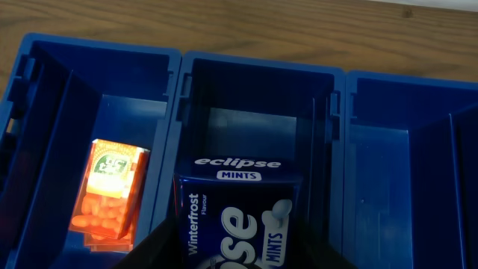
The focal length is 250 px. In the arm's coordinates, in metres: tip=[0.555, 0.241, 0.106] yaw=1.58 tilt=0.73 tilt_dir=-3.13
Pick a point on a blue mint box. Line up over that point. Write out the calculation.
Blue mint box: pixel (237, 213)
Spot straight below the gripper: (238, 211)
Offset right in the image ≈ 0.000 m
Offset up in the image ≈ 0.002 m
Image right, in the arm's axes = (cos(yaw), sin(yaw)) = (cos(1.58), sin(1.58)) = (-0.009, 1.000)
Image up, in the arm's axes = (-sin(yaw), cos(yaw)) = (-1.000, -0.009)
Move = offset right · image right + offset up · image up = 0.000 · (-0.009, 1.000) + 0.002 · (-1.000, -0.009) = (-0.002, 0.000) m
Goal = tip + move = (0.555, 0.241) + (-0.002, 0.000) = (0.553, 0.241) m
Distance to move = √((-0.002)² + 0.000²) = 0.002 m
Lined up before moving (within 0.02 m)? 0.002 < 0.02, so yes
